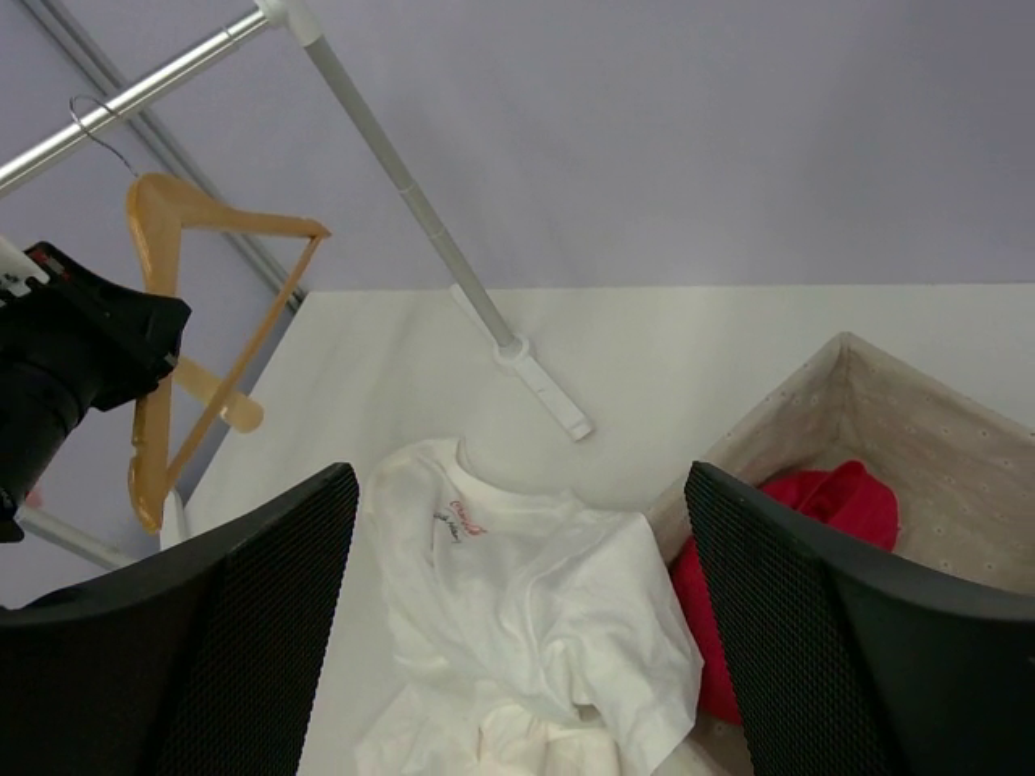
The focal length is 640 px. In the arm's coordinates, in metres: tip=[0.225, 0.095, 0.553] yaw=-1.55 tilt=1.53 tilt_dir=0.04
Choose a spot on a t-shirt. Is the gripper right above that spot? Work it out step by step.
T-shirt: pixel (547, 653)
Where the gripper would land: (693, 741)
Offset right in the picture ≈ -0.108 m
Offset up in the picture ≈ 0.072 m
Picture right, in the arm's axes = (cos(yaw), sin(yaw)) = (cos(-1.55), sin(-1.55)) = (0.021, -1.000)
Picture up, in the arm's axes = (-sin(yaw), cos(yaw)) = (1.000, 0.021)
Move = offset right × picture right + offset up × picture up = -0.108 × (0.021, -1.000) + 0.072 × (1.000, 0.021) = (0.070, 0.110) m
Goal = tip + move = (0.225, 0.095) + (0.070, 0.110) = (0.295, 0.205) m
Distance to move = √(0.070² + 0.110²) = 0.130 m
Lined up (within 0.02 m)? 0.130 ≥ 0.02, so no
